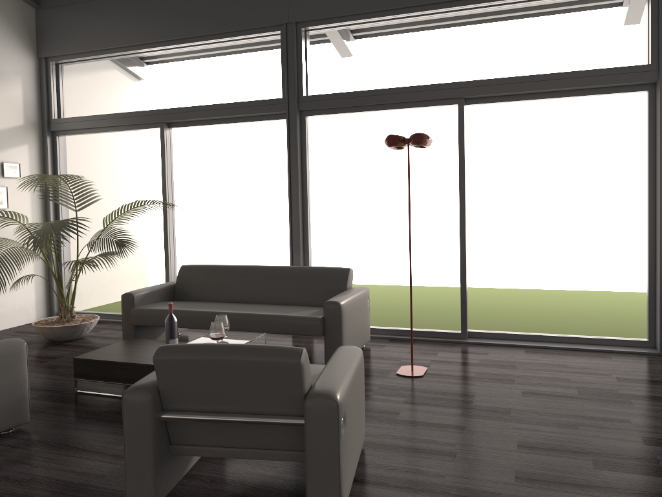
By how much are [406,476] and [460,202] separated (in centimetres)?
299

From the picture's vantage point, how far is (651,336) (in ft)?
15.8

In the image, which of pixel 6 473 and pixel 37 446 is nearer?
pixel 6 473

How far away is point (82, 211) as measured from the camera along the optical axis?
736cm

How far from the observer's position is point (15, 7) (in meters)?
6.44

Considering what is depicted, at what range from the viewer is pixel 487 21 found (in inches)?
269

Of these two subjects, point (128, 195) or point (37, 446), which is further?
point (128, 195)

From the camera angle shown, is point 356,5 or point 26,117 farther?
point 26,117

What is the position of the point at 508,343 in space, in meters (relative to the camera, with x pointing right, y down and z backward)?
(1.57, 1.04, -5.08)

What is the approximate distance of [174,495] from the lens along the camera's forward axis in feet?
8.48

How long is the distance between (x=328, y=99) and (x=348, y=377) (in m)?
3.56

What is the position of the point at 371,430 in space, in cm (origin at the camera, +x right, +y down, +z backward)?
(23, 116, -326)

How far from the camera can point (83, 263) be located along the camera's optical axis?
230 inches

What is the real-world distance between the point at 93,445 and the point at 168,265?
3.31 m

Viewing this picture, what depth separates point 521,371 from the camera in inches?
170

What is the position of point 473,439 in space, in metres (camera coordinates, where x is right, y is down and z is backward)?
(0.78, 1.16, -3.12)

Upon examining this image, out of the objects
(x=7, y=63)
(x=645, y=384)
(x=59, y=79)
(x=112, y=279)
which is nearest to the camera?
(x=645, y=384)

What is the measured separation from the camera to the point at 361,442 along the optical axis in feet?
9.41

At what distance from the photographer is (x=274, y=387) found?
2.35 meters

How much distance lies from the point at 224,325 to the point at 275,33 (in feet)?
10.6

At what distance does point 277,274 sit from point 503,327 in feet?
7.81

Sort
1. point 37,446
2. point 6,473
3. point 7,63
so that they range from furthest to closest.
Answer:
1. point 7,63
2. point 37,446
3. point 6,473

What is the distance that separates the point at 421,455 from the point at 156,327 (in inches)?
128
